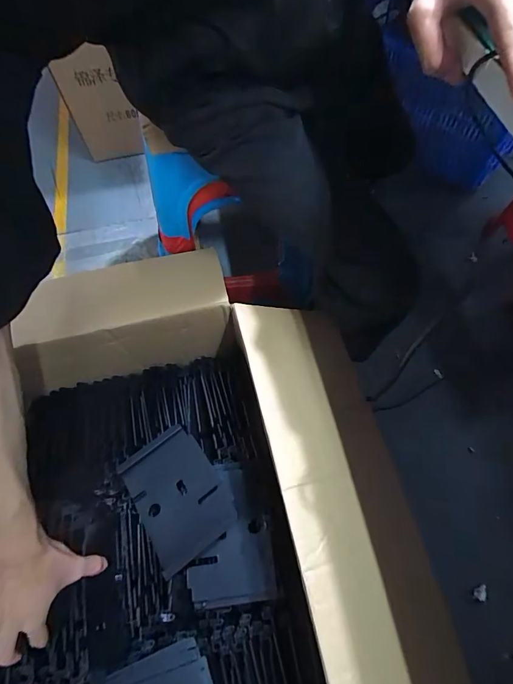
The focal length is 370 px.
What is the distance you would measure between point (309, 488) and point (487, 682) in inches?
25.74

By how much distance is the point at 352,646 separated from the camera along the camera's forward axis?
14.62 inches

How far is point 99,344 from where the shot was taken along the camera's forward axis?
0.684 m

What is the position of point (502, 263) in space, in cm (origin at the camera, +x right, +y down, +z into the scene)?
(70.6, -22.6, 104.0)

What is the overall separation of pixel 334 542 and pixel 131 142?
1298mm

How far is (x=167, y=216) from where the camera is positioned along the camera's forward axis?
711 millimetres

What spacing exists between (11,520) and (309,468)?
30.5 cm

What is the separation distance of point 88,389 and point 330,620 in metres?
0.517

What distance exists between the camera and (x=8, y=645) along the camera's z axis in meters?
0.383

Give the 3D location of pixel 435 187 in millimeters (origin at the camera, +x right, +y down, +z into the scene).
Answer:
(569, -490, 1159)

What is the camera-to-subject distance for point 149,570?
0.537 m

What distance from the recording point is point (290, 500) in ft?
1.380

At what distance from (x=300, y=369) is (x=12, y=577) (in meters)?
0.382

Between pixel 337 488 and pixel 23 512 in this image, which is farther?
pixel 337 488

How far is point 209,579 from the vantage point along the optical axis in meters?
0.516

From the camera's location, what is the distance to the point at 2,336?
298 millimetres

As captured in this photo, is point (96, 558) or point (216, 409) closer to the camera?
point (96, 558)

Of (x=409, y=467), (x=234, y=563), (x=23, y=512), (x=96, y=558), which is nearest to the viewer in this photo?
(x=23, y=512)

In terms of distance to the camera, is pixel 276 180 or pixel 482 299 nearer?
pixel 276 180

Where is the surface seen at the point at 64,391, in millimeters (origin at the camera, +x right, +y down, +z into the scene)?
(-335, 87, 651)

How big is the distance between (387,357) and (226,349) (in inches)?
21.00

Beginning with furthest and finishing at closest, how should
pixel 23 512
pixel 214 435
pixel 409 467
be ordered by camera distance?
pixel 409 467 > pixel 214 435 > pixel 23 512

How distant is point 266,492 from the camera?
22.64 inches
